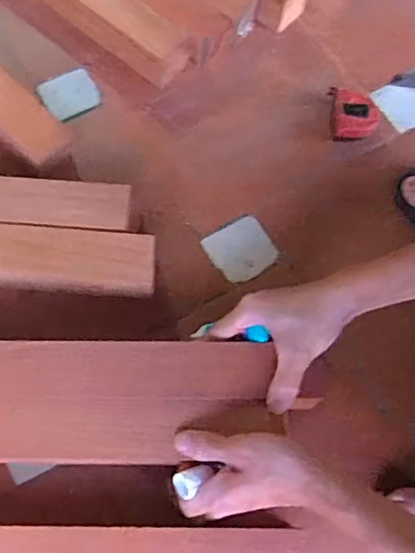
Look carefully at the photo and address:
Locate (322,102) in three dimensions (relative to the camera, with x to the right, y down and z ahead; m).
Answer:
(0.148, -0.229, 0.763)

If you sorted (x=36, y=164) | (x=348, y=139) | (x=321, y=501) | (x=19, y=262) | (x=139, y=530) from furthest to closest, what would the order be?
(x=348, y=139) → (x=36, y=164) → (x=19, y=262) → (x=139, y=530) → (x=321, y=501)

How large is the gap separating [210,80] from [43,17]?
9.81 inches

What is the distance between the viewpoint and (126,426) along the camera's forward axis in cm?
50.8

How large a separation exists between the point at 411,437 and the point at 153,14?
58.4cm

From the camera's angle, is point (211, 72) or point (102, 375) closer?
point (102, 375)

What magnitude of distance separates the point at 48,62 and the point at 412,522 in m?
0.70

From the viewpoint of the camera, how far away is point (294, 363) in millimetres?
508

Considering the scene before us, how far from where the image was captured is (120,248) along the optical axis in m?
0.59

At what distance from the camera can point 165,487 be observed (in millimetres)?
526

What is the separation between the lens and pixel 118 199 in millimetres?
607

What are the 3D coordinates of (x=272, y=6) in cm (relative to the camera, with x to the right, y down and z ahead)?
(8.3, -36.1, 76.8)

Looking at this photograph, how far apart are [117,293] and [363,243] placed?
0.959 ft

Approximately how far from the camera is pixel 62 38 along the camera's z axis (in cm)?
75.4

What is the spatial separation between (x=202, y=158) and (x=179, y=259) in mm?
141

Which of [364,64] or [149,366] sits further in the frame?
[364,64]

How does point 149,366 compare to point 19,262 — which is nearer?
point 149,366

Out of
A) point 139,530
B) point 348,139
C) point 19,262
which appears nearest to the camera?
point 139,530

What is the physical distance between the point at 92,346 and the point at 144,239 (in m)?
0.13

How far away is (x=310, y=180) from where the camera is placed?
2.348ft

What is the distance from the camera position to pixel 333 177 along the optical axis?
72.1 centimetres

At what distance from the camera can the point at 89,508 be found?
52.3 cm

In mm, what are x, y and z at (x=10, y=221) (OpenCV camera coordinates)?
(-215, -60, 592)
